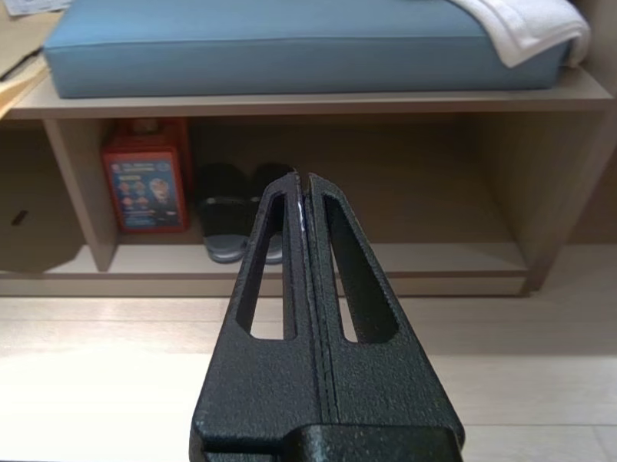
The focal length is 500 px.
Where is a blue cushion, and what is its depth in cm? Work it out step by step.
Pixel: (316, 28)
Edge pixels: (57, 26), (473, 18)
Size in pixels = sqrt((473 - 57)^2 + (26 - 18)^2) = 416 px
Real size: about 56.7 cm
Depth = focal length * real size / size in pixels = 500 * 56.7 / 416 = 68.1 cm
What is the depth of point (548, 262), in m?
0.89
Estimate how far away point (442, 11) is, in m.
0.68
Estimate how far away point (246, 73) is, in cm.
68.9
